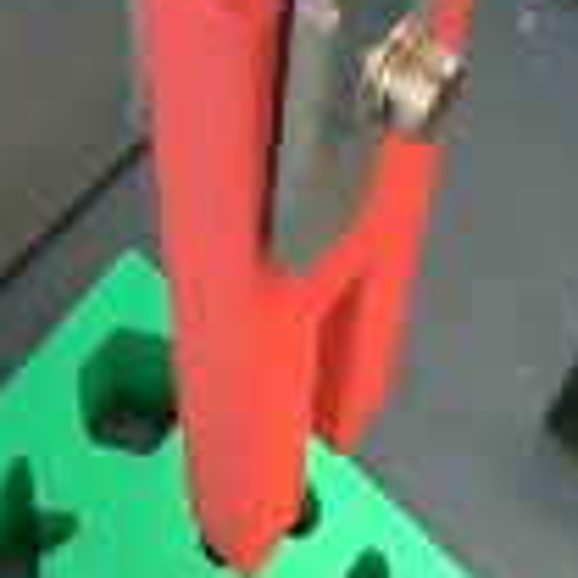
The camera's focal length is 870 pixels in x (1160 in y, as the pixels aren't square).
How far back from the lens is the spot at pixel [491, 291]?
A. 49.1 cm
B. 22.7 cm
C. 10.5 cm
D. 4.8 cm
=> A
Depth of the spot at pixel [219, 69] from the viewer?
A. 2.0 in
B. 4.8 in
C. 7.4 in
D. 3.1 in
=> B
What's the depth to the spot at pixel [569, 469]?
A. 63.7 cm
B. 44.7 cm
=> B
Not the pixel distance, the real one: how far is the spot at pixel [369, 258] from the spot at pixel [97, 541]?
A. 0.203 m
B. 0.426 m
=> A
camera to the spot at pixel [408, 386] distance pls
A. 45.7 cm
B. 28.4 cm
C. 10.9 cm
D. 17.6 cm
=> A
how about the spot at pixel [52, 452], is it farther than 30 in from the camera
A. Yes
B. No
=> B
